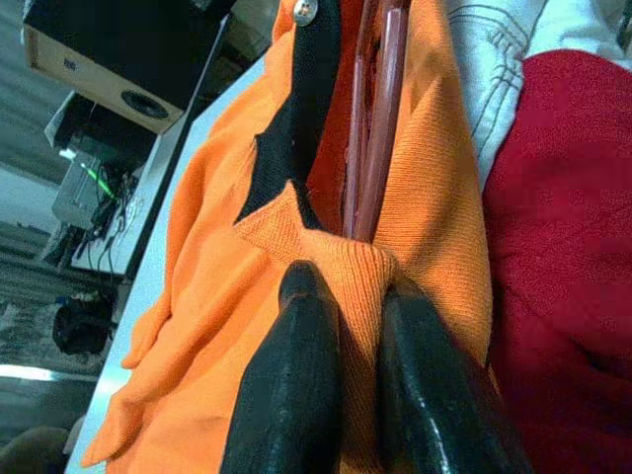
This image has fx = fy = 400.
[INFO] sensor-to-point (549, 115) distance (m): 0.167
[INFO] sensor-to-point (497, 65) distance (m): 0.177
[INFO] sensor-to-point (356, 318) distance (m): 0.074
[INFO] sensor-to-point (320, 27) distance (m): 0.146
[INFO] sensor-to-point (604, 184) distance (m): 0.149
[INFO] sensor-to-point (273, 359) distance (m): 0.065
